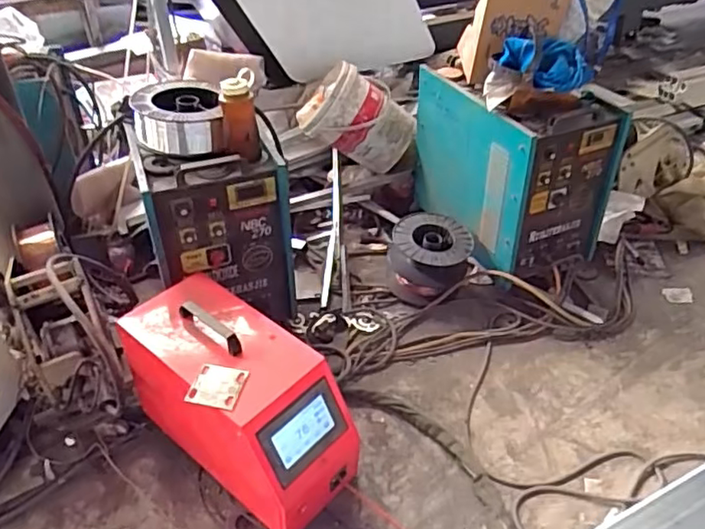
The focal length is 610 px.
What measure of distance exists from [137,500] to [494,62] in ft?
4.901

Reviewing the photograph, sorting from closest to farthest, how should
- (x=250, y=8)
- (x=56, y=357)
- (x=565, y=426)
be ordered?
(x=56, y=357) → (x=565, y=426) → (x=250, y=8)

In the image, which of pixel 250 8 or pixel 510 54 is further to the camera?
pixel 250 8

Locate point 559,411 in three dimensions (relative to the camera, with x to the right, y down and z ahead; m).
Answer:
(0.577, 0.410, 1.693)

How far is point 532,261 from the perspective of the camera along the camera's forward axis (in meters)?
1.961

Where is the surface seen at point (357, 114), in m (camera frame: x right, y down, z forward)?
(0.018, -0.537, 2.169)

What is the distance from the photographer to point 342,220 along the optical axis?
7.890ft

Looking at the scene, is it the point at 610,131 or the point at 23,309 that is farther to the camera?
the point at 610,131

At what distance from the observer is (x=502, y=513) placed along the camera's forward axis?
57.25 inches

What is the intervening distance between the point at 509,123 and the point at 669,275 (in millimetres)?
905

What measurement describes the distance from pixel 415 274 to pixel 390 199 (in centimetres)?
54.5

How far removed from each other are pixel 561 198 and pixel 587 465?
770 millimetres

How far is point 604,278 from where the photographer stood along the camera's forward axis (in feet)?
6.933

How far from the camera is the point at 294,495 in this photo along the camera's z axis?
4.326ft

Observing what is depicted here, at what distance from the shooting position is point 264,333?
1439 mm

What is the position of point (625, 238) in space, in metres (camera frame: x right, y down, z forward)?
(0.989, -0.096, 2.204)

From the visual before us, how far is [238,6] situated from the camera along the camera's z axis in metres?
2.534

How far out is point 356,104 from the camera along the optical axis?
216.7 cm

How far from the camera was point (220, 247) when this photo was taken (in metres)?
1.622

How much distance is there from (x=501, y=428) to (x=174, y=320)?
91.1 cm

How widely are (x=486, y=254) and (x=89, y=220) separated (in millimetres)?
1413

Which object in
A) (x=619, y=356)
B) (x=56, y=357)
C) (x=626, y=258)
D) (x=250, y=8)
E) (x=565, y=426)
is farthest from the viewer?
(x=250, y=8)

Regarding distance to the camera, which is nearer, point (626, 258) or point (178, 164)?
point (178, 164)
